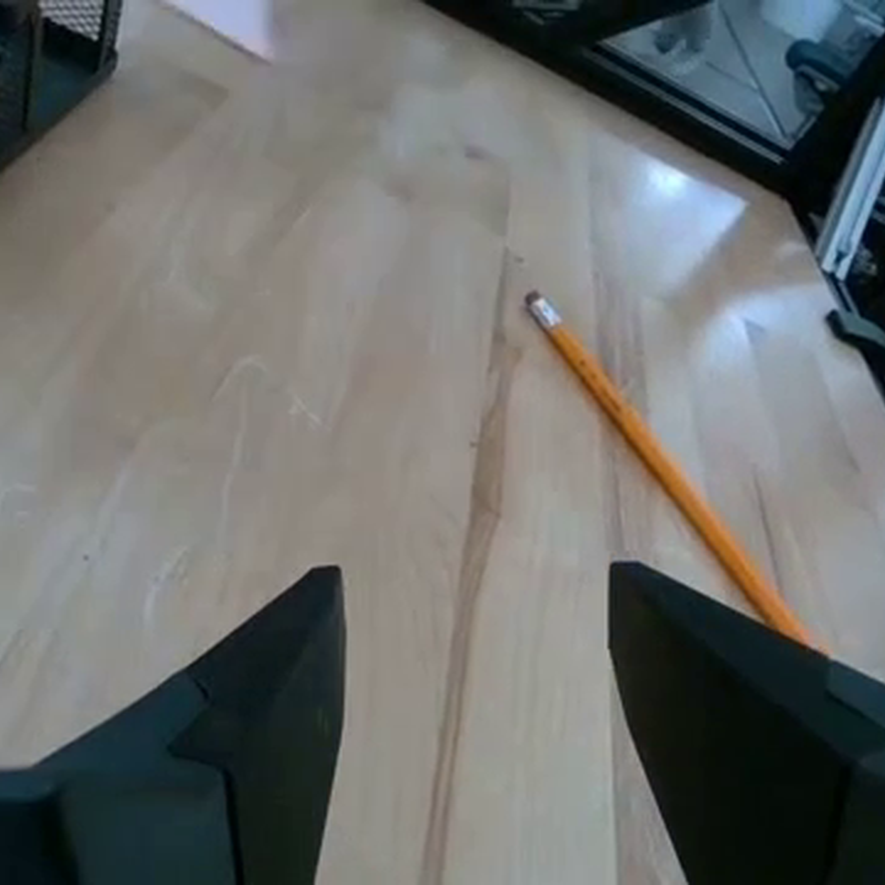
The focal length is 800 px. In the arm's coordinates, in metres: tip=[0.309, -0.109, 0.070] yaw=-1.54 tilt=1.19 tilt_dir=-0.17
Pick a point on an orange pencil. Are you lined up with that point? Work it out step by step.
Orange pencil: at (760, 591)
Going straight down, the gripper lands at: (278, 793)
Gap right in the picture: about 0.154 m
Gap up in the picture: about 0.089 m
Picture right, in the arm's axes = (cos(yaw), sin(yaw)) = (cos(-1.54), sin(-1.54)) = (0.031, -1.000)
Picture up, in the arm's axes = (-sin(yaw), cos(yaw)) = (1.000, 0.031)
Move = gap right * picture right + gap up * picture up = 0.154 * (0.031, -1.000) + 0.089 * (1.000, 0.031) = (0.094, -0.151) m
Goal = tip + move = (0.309, -0.109) + (0.094, -0.151) = (0.403, -0.260) m
Distance to move = sqrt(0.094^2 + (-0.151)^2) = 0.178 m
Lined up (within 0.02 m)? 0.178 >= 0.02, so no
